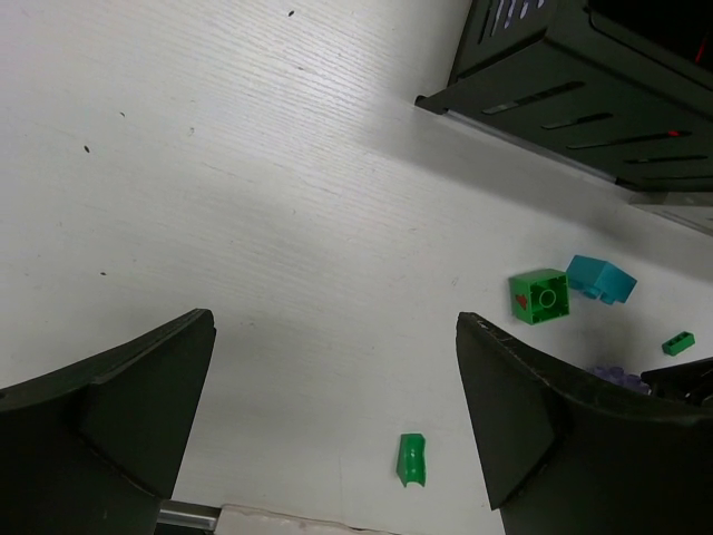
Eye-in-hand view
Operator: Depth of the small green brick located at (538, 292) from the viewer?
A. 31 cm
B. 88 cm
C. 52 cm
D. 18 cm
Robot: A
Operator: Teleop here, how wide is the small green brick located at (538, 292) so I can set the jaws?
A. 4 cm
B. 7 cm
Robot: A
